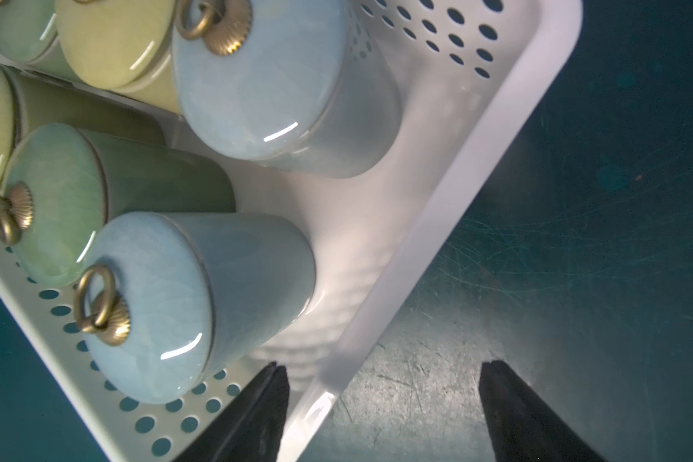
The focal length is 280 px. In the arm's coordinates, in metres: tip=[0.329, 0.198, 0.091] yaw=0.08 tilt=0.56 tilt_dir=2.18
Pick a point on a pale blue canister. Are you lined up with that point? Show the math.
Pale blue canister: pixel (162, 308)
Spot straight below the gripper: (419, 318)
Gap right in the picture: about -0.083 m
Gap up in the picture: about 0.022 m
Picture right, in the arm's axes = (cos(yaw), sin(yaw)) = (cos(0.08), sin(0.08)) = (0.997, 0.080)
Picture up, in the arm's axes = (-sin(yaw), cos(yaw)) = (-0.080, 0.997)
Move = gap right * picture right + gap up * picture up = -0.083 * (0.997, 0.080) + 0.022 * (-0.080, 0.997) = (-0.085, 0.015) m
Goal = tip + move = (0.329, 0.198) + (-0.085, 0.015) = (0.244, 0.213) m
Distance to move = sqrt((-0.085)^2 + 0.015^2) = 0.086 m
Lined up (within 0.02 m)? 0.086 >= 0.02, so no
